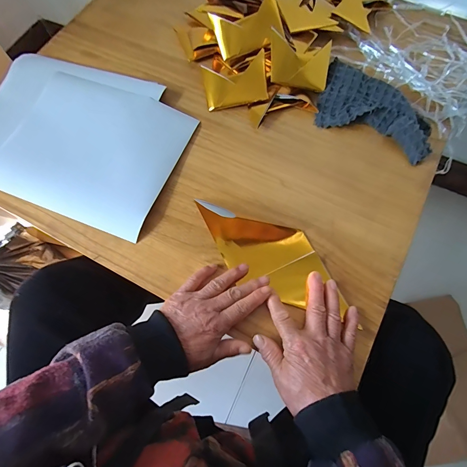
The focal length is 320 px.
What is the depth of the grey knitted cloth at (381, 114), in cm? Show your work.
Endpoints: (317, 98), (430, 144)
True span: about 18.3 cm
Apparent span = sqrt((430 - 317)^2 + (144 - 98)^2) = 122 px
Depth = focal length * true span / apparent span = 320 * 18.3 / 122 = 48.0 cm
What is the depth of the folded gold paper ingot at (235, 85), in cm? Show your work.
Endpoints: (203, 86), (265, 75)
True span: about 9.8 cm
Apparent span = sqrt((265 - 203)^2 + (86 - 75)^2) = 63 px
Depth = focal length * true span / apparent span = 320 * 9.8 / 63 = 49.8 cm
